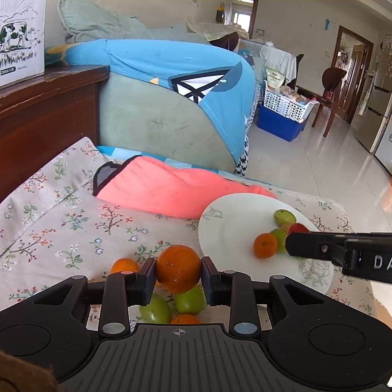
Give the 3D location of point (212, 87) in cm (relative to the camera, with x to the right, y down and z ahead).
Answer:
(3.3, -19.7, 37.6)

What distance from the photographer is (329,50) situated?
325.9 cm

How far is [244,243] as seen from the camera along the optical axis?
0.292 metres

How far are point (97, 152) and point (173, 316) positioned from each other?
1.131 feet

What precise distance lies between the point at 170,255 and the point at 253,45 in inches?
99.35

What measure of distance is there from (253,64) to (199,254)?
1.838 meters

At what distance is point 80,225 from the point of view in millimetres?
272

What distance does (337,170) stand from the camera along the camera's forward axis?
1.484m

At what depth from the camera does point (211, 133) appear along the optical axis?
16.80 inches

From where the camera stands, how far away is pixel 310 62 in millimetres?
3493

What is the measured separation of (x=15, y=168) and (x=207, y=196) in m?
0.299

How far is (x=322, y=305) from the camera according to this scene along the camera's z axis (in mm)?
65

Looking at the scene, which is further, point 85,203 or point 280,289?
point 85,203

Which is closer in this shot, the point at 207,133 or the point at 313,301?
the point at 313,301

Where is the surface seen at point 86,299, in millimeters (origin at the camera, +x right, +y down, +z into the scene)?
(-46, 44, 81)

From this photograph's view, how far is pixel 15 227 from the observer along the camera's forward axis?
233mm

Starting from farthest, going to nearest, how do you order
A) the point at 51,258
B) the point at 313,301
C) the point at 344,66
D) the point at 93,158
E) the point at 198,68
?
1. the point at 344,66
2. the point at 93,158
3. the point at 198,68
4. the point at 51,258
5. the point at 313,301

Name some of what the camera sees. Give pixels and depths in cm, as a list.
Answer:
- pink towel (167, 189): 32.7 cm
- plate (228, 229): 30.6 cm
